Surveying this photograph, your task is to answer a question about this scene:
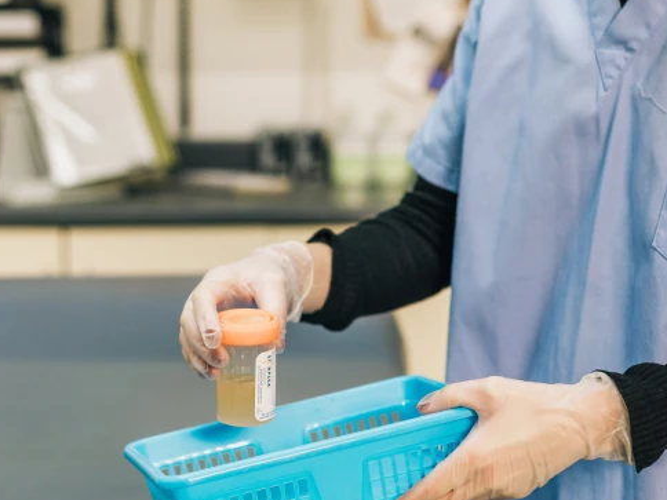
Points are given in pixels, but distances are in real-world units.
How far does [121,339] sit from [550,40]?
95cm

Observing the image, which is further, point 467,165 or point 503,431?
point 467,165

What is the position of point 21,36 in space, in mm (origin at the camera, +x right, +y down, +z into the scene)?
(-752, -515, 2780)

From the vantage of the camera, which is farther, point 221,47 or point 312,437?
point 221,47

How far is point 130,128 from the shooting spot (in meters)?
2.73

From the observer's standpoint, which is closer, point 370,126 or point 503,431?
point 503,431

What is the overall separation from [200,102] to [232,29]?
0.21 metres

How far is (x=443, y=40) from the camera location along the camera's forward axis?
8.81 feet

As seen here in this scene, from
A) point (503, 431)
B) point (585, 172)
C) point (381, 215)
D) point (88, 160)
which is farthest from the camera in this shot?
point (88, 160)

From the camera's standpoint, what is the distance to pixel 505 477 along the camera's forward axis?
94cm

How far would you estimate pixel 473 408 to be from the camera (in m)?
0.96

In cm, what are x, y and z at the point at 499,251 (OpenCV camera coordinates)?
(17, 0, 118)

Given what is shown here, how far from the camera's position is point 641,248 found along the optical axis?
1058mm

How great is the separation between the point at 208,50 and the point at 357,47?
0.40 meters

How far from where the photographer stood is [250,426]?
3.61 feet

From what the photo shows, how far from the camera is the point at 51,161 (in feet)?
8.62

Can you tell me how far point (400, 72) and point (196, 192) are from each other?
57cm

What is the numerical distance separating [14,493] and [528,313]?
678 mm

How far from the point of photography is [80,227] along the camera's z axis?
2519 millimetres

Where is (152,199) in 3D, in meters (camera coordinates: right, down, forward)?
(-0.42, -0.12, 2.65)

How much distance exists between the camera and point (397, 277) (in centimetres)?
130

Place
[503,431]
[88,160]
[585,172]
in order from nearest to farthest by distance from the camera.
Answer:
[503,431] < [585,172] < [88,160]

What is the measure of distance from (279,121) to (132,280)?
122 cm
